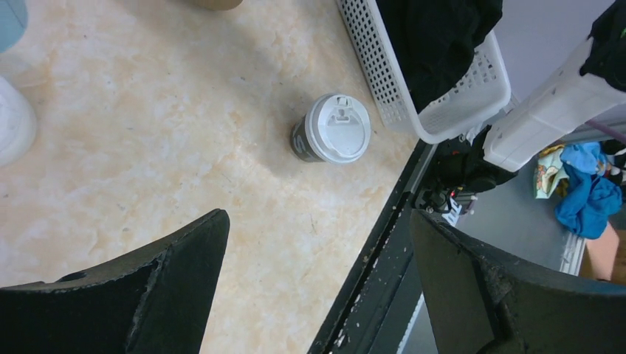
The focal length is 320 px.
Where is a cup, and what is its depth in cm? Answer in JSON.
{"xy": [332, 129], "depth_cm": 38.4}
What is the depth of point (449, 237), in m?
0.107
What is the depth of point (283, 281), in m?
0.443
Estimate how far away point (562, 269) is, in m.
0.790
